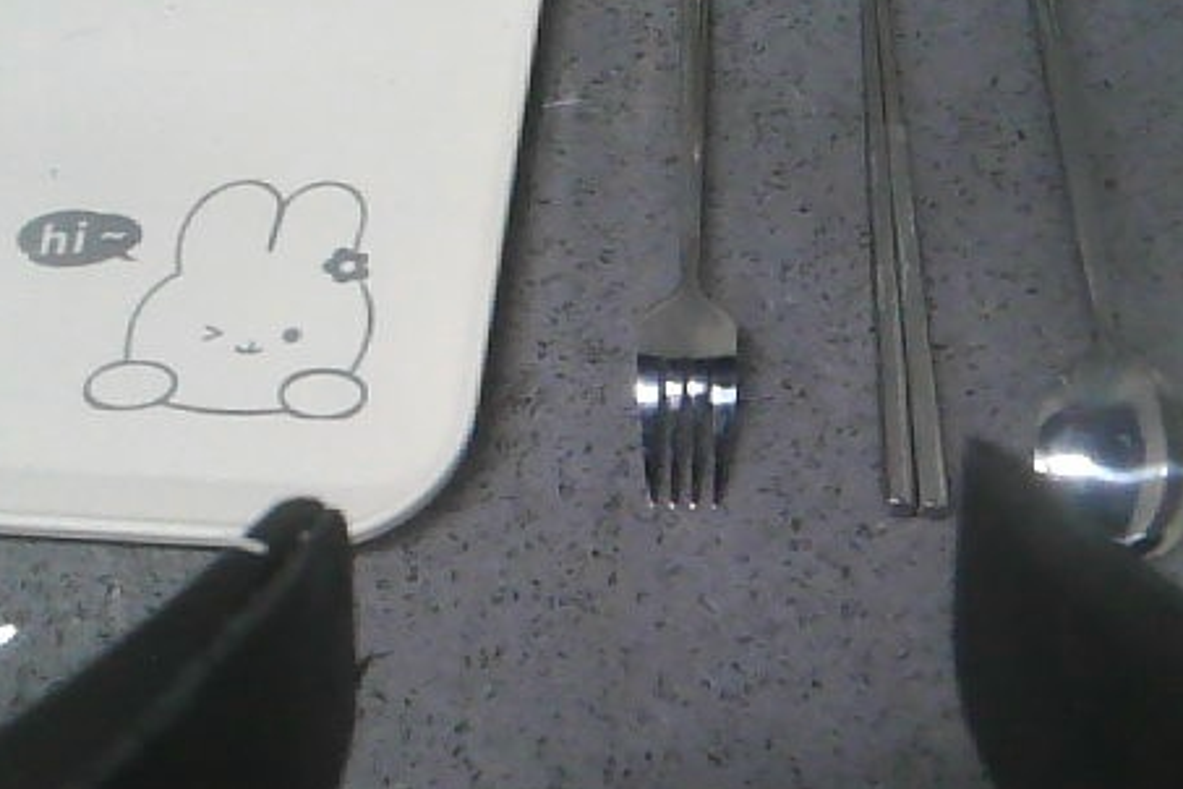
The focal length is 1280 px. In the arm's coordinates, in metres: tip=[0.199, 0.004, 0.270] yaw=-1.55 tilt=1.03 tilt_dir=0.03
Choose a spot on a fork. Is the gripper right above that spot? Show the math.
Fork: pixel (688, 338)
Where the gripper would land: below the picture
Error right in the picture ≈ 0.005 m
Error up in the picture ≈ 0.131 m
Picture right, in the arm's axes = (cos(yaw), sin(yaw)) = (cos(-1.55), sin(-1.55)) = (0.021, -1.000)
Picture up, in the arm's axes = (-sin(yaw), cos(yaw)) = (1.000, 0.021)
Move = error right × picture right + error up × picture up = 0.005 × (0.021, -1.000) + 0.131 × (1.000, 0.021) = (0.131, -0.002) m
New position = tip + move = (0.199, 0.004) + (0.131, -0.002) = (0.330, 0.002) m
Length of the move = √(0.131² + (-0.002)²) = 0.131 m
Lined up (within 0.02 m)? 0.131 ≥ 0.02, so no
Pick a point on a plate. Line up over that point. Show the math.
Plate: pixel (160, 192)
Where the gripper would land: below the picture
Error right in the picture ≈ -0.136 m
Error up in the picture ≈ 0.179 m
Picture right, in the arm's axes = (cos(yaw), sin(yaw)) = (cos(-1.55), sin(-1.55)) = (0.021, -1.000)
Picture up, in the arm's axes = (-sin(yaw), cos(yaw)) = (1.000, 0.021)
Move = error right × picture right + error up × picture up = -0.136 × (0.021, -1.000) + 0.179 × (1.000, 0.021) = (0.176, 0.140) m
New position = tip + move = (0.199, 0.004) + (0.176, 0.140) = (0.375, 0.144) m
Length of the move = √(0.176² + 0.140²) = 0.225 m
Already lined up (within 0.02 m)? 0.225 ≥ 0.02, so no
